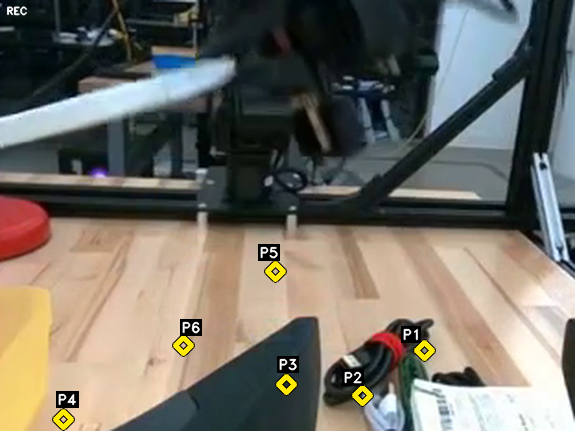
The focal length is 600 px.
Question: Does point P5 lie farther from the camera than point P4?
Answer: yes

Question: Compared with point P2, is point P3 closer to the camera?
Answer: yes

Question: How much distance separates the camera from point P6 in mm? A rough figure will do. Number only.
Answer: 482

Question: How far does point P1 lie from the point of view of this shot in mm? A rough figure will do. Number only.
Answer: 475

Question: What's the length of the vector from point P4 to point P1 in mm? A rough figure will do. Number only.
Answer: 263

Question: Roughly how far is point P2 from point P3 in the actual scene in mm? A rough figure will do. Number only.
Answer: 333

